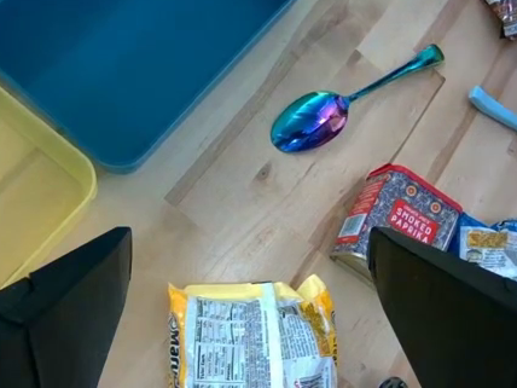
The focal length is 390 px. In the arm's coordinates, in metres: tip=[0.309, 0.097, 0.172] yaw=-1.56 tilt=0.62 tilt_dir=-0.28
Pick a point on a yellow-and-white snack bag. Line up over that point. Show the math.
Yellow-and-white snack bag: pixel (253, 330)
Going straight down, the gripper lands at: (181, 260)
Error right in the image ~ 0.044 m
Error up in the image ~ -0.045 m
Image right, in the arm's axes = (cos(yaw), sin(yaw)) = (cos(-1.56), sin(-1.56)) = (0.011, -1.000)
Image up, in the arm's axes = (-sin(yaw), cos(yaw)) = (1.000, 0.011)
Move = error right * image right + error up * image up = 0.044 * (0.011, -1.000) + (-0.045) * (1.000, 0.011) = (-0.045, -0.044) m
New position = tip + move = (0.309, 0.097) + (-0.045, -0.044) = (0.264, 0.053) m
Distance to move = sqrt((-0.045)**2 + (-0.044)**2) = 0.063 m
Lined up before the move (within 0.02 m)? 0.063 >= 0.02, so no
